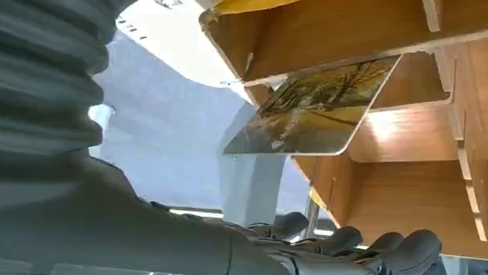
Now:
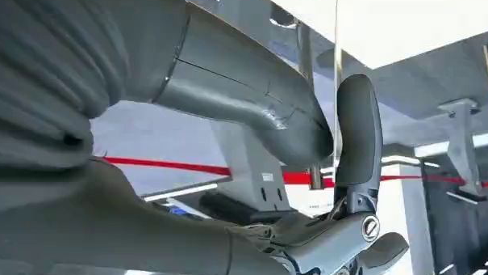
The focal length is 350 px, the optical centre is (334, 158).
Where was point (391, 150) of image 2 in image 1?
hidden
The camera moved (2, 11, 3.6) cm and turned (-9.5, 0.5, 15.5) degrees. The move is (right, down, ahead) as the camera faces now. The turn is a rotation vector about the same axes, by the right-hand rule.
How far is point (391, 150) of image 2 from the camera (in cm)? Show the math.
In image 1: hidden, so can't triangulate
Estimated depth ~ 568.3 cm
